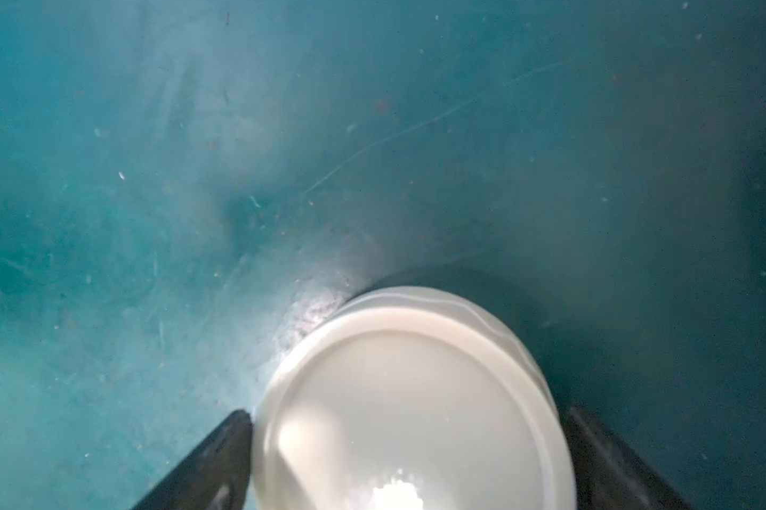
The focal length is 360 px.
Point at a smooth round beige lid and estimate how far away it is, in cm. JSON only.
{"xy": [412, 462], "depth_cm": 8.4}
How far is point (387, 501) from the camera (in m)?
0.09
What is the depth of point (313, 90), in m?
0.11
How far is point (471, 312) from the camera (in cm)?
9.1
